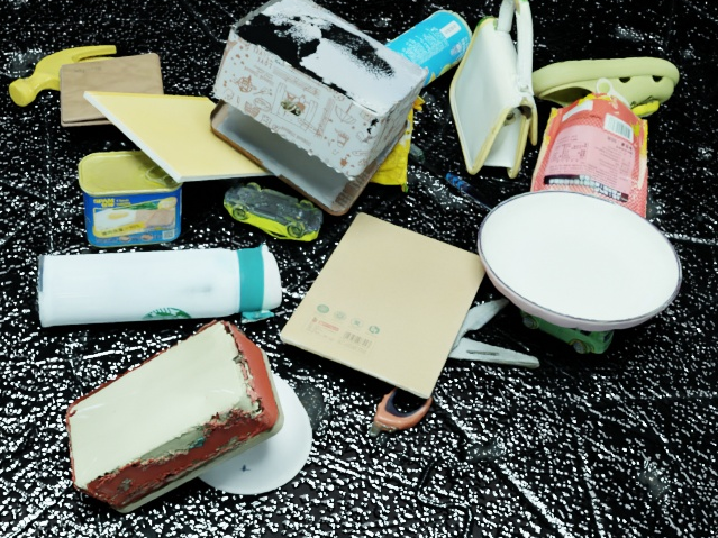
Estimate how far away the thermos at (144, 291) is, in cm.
97.1
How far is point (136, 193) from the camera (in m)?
1.004
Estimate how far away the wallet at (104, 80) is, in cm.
114.5
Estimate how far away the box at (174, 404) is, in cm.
82.2
